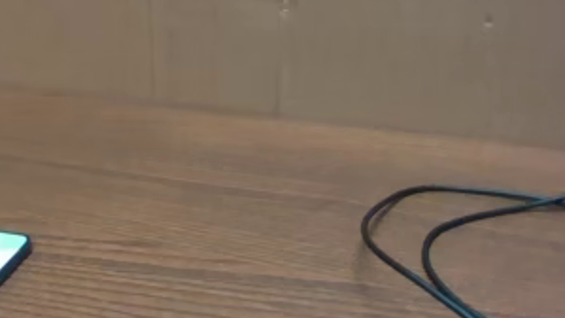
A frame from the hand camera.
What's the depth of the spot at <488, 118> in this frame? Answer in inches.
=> About 23.9 in.
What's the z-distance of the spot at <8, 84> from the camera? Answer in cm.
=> About 73.9 cm.
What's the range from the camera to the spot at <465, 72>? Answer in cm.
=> About 59.4 cm.
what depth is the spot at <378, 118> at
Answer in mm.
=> About 633 mm.
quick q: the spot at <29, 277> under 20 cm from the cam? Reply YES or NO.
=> NO.
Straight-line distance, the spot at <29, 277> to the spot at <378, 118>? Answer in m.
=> About 0.372 m.
